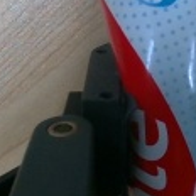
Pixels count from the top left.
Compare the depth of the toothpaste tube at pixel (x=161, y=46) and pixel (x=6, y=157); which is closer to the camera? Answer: toothpaste tube at pixel (x=161, y=46)
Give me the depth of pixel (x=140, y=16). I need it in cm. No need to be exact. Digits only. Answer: 7
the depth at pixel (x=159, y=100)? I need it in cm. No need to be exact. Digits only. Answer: 8
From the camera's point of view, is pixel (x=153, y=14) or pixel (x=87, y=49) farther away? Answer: pixel (x=87, y=49)
